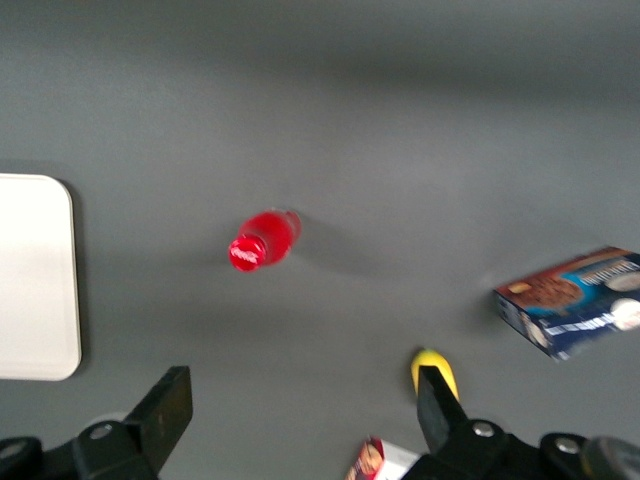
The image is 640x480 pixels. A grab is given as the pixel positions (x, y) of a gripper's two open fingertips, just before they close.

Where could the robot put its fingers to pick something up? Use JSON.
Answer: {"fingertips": [[240, 219], [283, 265]]}

